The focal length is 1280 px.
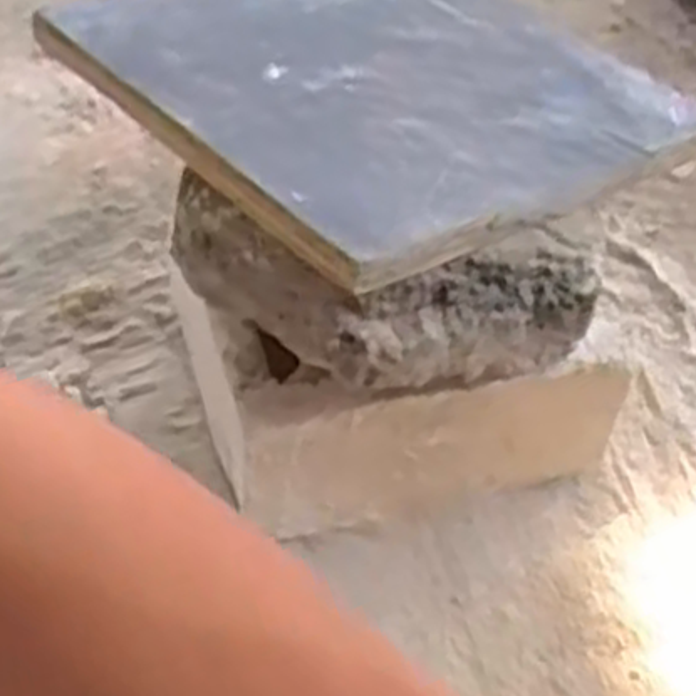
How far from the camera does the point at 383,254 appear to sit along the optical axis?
1.717 feet

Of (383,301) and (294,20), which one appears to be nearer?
(383,301)

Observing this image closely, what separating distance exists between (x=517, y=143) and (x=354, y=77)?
87 mm

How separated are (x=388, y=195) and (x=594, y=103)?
0.498 feet

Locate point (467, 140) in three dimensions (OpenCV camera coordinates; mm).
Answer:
(55, -96, 607)

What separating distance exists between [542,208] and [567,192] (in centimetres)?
2.2

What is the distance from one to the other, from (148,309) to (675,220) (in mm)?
332

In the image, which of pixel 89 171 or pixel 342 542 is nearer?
pixel 342 542

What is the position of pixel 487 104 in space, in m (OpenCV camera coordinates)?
(0.066, -0.117, 0.634)

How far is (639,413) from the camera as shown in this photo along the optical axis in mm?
720

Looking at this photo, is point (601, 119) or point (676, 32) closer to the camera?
point (601, 119)

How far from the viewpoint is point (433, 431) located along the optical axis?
62.1 cm

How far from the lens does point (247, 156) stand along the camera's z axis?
0.564 meters

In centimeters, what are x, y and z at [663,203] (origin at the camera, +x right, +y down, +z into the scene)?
(19.6, -8.9, 82.6)

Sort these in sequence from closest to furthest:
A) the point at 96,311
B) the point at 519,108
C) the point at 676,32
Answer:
the point at 519,108 → the point at 96,311 → the point at 676,32

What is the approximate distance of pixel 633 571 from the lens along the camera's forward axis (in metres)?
0.665

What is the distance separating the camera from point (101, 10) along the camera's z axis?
0.641 meters

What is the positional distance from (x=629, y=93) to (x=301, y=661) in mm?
453

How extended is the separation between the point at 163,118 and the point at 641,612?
0.339 m

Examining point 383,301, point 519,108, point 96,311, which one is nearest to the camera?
point 383,301

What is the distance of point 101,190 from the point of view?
0.799 metres

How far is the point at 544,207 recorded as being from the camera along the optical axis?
22.85 inches

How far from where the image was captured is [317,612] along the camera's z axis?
1.038ft
